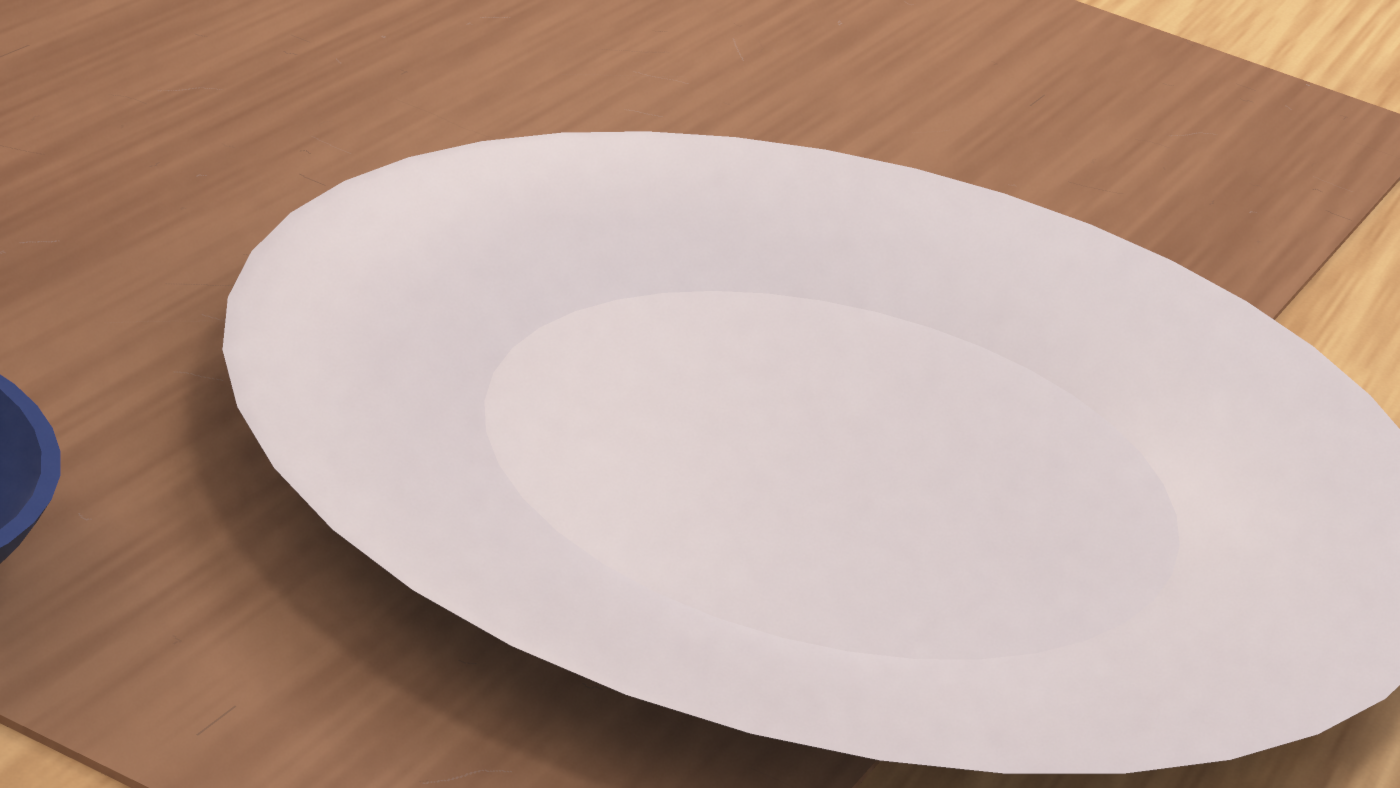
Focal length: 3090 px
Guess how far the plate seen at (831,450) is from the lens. About 57.6 cm.
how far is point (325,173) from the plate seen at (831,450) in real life About 13.9 cm.
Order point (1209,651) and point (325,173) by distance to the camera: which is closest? Point (1209,651).
